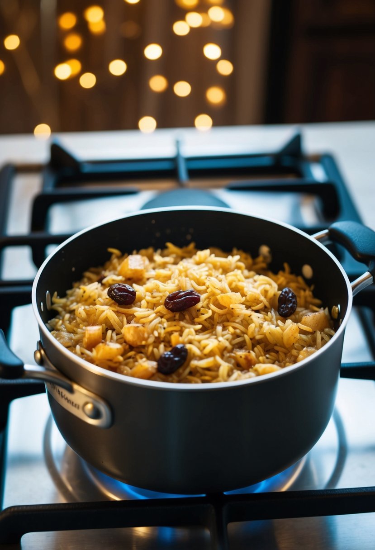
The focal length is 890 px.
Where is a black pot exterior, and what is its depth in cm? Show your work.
Position in the image: (200, 412)
Endpoints: (167, 210), (222, 489)
Apparent size = √((222 − 167)² + (489 − 210)²) = 284 px
Physical size ≈ 18.3 cm
Depth = focal length × physical size / apparent size = 890 × 18.3 / 284 = 57.3 cm
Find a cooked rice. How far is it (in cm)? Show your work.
Position in the image: (203, 328)
Endpoints: (53, 308), (330, 321)
Apparent size = √((330 − 53)² + (321 − 308)²) = 277 px
Physical size ≈ 20.2 cm
Depth = focal length × physical size / apparent size = 890 × 20.2 / 277 = 64.9 cm
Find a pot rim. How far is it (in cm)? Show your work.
Position in the image: (187, 386)
Endpoints: (35, 318), (350, 307)
Apparent size = √((350 − 35)² + (318 − 307)²) = 315 px
Physical size ≈ 19.2 cm
Depth = focal length × physical size / apparent size = 890 × 19.2 / 315 = 54.2 cm
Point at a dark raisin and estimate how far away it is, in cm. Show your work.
Position in the image: (181, 300)
Endpoints: (163, 304), (200, 295)
Apparent size = √((200 − 163)² + (304 − 295)²) = 38 px
Physical size ≈ 2.7 cm
Depth = focal length × physical size / apparent size = 890 × 2.7 / 38 = 63.2 cm
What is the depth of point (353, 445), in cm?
66.1
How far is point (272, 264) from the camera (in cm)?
74.8
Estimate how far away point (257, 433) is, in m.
0.566
